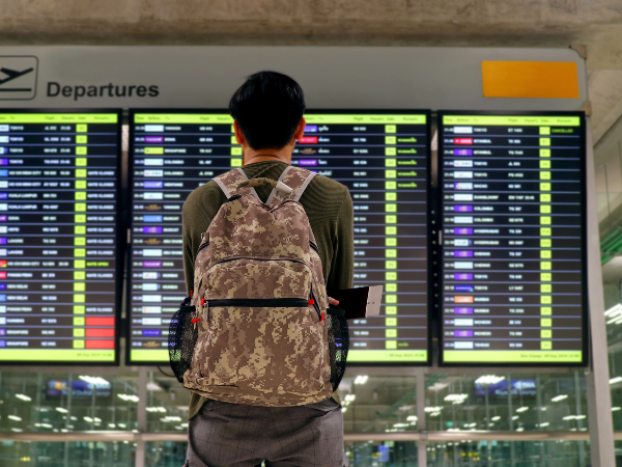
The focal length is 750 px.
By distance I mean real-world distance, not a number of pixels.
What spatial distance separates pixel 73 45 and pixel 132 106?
21.4 inches

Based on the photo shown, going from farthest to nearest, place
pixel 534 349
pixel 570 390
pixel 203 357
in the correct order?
pixel 570 390
pixel 534 349
pixel 203 357

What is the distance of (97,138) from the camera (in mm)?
4131

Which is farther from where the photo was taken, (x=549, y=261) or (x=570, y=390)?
(x=570, y=390)

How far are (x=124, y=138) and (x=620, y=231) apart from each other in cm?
405

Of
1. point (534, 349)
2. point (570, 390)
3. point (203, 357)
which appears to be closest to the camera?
point (203, 357)

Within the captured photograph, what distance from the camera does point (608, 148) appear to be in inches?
253

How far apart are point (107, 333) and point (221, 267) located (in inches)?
100

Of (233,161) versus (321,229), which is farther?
(233,161)

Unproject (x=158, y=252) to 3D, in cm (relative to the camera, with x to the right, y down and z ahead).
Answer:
(-82, 10, 402)

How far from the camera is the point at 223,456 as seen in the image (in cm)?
163

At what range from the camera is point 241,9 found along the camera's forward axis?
419 cm

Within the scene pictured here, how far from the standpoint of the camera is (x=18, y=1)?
4.19m

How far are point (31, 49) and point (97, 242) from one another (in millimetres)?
1210

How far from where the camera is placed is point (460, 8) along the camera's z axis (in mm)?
4222

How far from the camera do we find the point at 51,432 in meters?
4.36

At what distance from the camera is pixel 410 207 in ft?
13.4

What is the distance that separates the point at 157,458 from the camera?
435 cm

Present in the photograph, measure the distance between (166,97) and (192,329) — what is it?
2.78m

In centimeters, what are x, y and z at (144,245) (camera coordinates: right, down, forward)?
(-90, 6, 402)

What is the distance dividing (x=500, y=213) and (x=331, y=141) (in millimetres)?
1005

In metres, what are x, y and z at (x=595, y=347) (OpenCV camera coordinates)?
(1.53, 0.61, 4.03)

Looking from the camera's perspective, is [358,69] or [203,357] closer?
[203,357]
